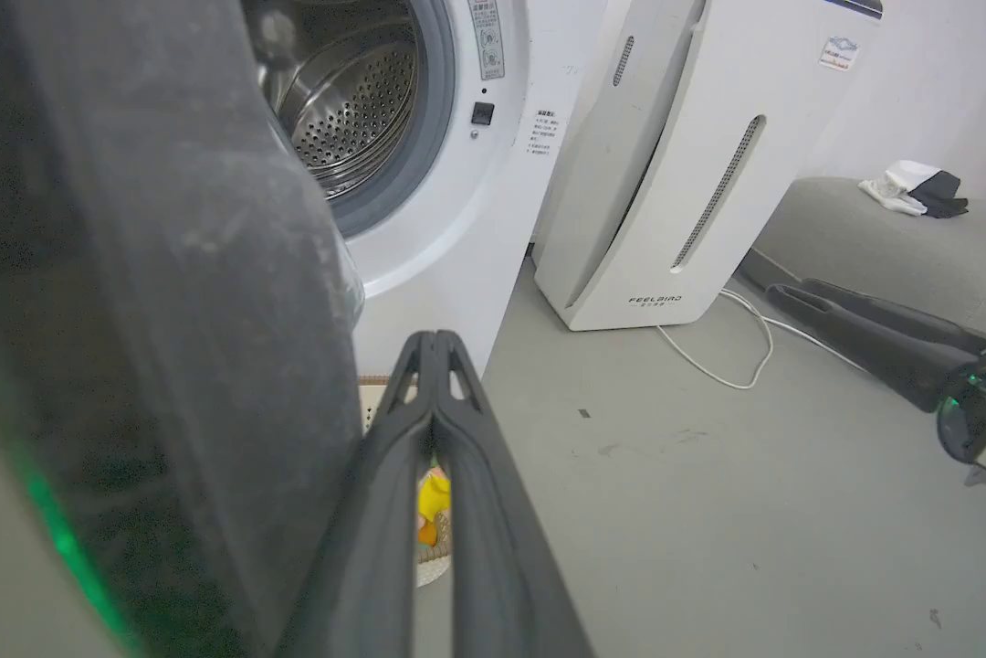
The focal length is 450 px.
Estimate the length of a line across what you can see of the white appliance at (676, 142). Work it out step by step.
Physical size ≈ 40.8 cm
Edges: (594, 104), (784, 192)
Apparent size = √((784 - 594)² + (192 - 104)²) = 209 px
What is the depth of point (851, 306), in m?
0.246
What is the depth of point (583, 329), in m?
1.020
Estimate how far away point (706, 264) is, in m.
0.945
